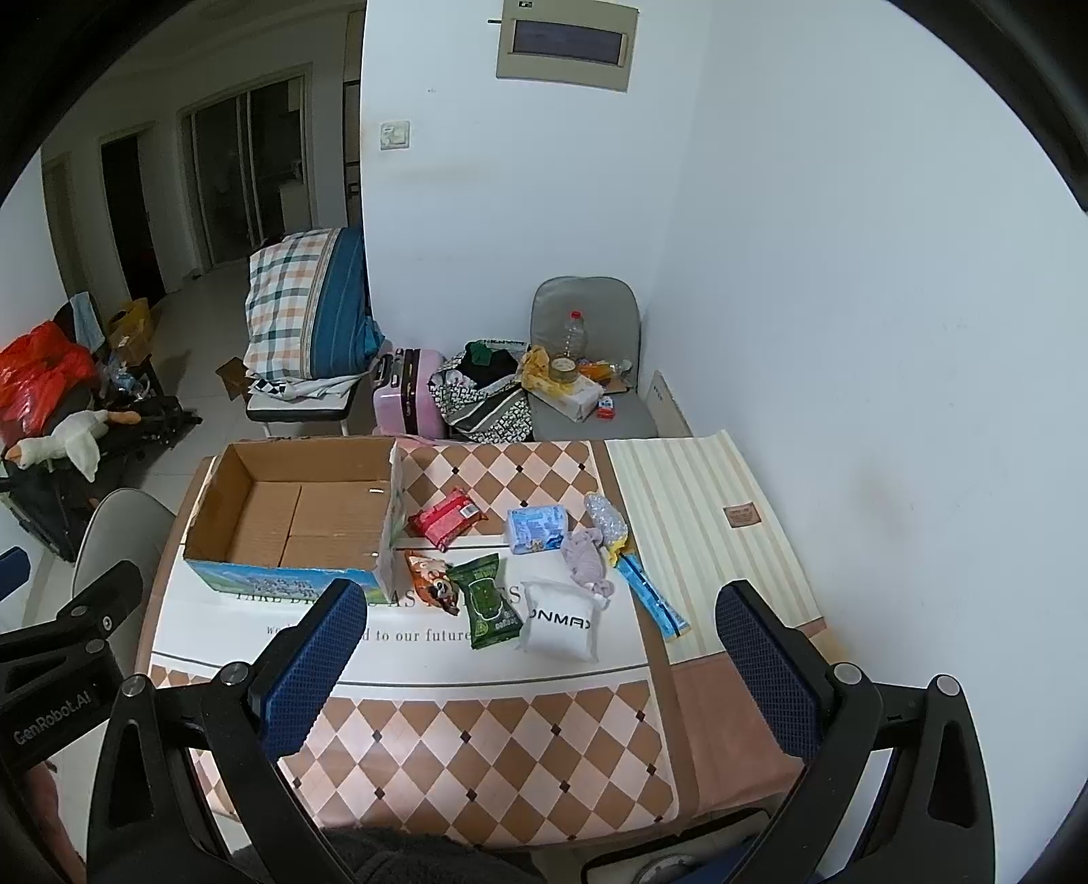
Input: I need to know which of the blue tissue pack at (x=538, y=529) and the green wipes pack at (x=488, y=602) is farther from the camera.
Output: I think the blue tissue pack.
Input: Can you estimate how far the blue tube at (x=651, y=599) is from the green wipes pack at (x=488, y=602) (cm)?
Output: My estimate is 23.6 centimeters.
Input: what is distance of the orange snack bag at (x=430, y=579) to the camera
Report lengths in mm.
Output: 543 millimeters or so.
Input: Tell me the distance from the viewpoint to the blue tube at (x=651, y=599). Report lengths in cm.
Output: 57.6 centimeters.
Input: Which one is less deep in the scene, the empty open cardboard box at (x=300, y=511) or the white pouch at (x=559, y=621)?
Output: That's the white pouch.
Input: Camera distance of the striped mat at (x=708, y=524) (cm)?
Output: That's 70.4 centimeters.
